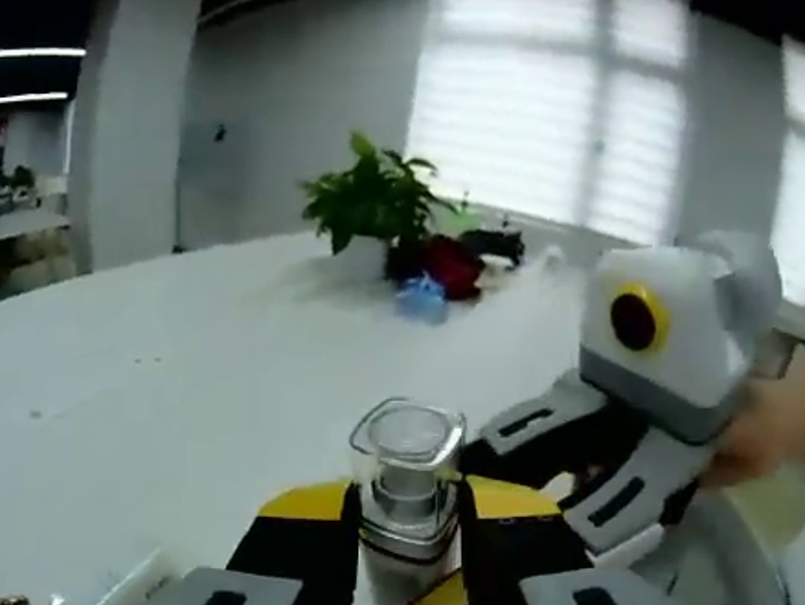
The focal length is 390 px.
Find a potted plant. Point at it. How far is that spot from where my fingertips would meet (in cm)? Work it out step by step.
Where the fingertips would meet: pixel (388, 466), depth ~ 12.4 cm
Potted plant: pixel (372, 206), depth ~ 89.7 cm
Forward = object depth - fingertip depth = 89.7 - 12.4 = 77.3 cm
Right of the fingertips ~ -5.3 cm
Down from the fingertips ~ -30.8 cm
Distance = sqrt(forward**2 + right**2 + down**2) = sqrt(77.3**2 + (-5.3)**2 + (-30.8)**2) = 83.4 cm
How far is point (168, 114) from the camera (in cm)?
214.1
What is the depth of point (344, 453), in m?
0.420
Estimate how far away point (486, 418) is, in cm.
51.8
